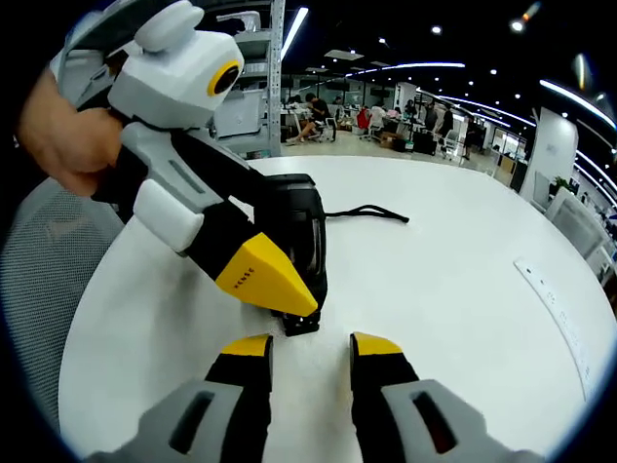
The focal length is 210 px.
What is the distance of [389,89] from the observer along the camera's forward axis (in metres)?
4.84

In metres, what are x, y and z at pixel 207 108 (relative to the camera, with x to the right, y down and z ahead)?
(-0.069, -0.084, 0.110)

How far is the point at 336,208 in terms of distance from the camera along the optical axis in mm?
276

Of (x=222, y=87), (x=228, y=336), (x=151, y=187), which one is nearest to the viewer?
(x=151, y=187)

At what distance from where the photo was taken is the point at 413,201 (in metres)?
0.31

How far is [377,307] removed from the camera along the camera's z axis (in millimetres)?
149

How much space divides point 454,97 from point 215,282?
723.8 cm

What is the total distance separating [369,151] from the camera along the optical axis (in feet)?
12.16

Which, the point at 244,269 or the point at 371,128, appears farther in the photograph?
the point at 371,128

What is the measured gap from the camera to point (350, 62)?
4.48 metres

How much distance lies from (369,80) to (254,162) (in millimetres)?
6514

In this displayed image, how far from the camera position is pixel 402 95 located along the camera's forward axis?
181.30 inches

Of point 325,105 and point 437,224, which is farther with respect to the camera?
point 325,105

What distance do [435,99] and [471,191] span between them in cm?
639.3

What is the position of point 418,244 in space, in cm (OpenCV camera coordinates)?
(12.8, 1.4, 21.6)

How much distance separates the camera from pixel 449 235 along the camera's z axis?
9.16 inches

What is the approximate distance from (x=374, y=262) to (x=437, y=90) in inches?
277.28

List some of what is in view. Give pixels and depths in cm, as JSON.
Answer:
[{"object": "small blade hook", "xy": [302, 324], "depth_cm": 12.9}]
